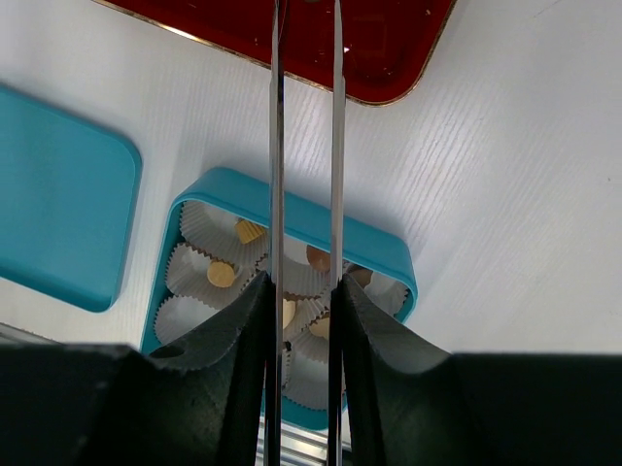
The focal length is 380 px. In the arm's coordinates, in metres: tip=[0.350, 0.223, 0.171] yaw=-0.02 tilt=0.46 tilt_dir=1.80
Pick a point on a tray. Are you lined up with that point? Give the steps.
Tray: at (390, 34)
Going straight down, the gripper lands at: (334, 172)
Error right in the image ≈ 0.033 m
Error up in the image ≈ 0.093 m
Image right, in the arm's axes = (cos(yaw), sin(yaw)) = (cos(-0.02), sin(-0.02)) = (1.000, -0.020)
Image up, in the arm's axes = (-sin(yaw), cos(yaw)) = (0.020, 1.000)
Move = error right · image right + error up · image up = 0.033 · (1.000, -0.020) + 0.093 · (0.020, 1.000) = (0.035, 0.092) m
New position = tip + move = (0.350, 0.223) + (0.035, 0.092) = (0.385, 0.315) m
Distance to move = √(0.035² + 0.092²) = 0.098 m
Lined up (within 0.02 m)? 0.098 ≥ 0.02, so no
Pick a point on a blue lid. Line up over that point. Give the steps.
Blue lid: at (70, 174)
Going straight down, the gripper lands at: (334, 172)
Error right in the image ≈ -0.219 m
Error up in the image ≈ -0.008 m
Image right, in the arm's axes = (cos(yaw), sin(yaw)) = (cos(-0.02), sin(-0.02)) = (1.000, -0.020)
Image up, in the arm's axes = (-sin(yaw), cos(yaw)) = (0.020, 1.000)
Move = error right · image right + error up · image up = -0.219 · (1.000, -0.020) + (-0.008) · (0.020, 1.000) = (-0.219, -0.004) m
New position = tip + move = (0.350, 0.223) + (-0.219, -0.004) = (0.131, 0.219) m
Distance to move = √((-0.219)² + (-0.004)²) = 0.219 m
Lined up before moving (within 0.02 m)? 0.219 ≥ 0.02, so no
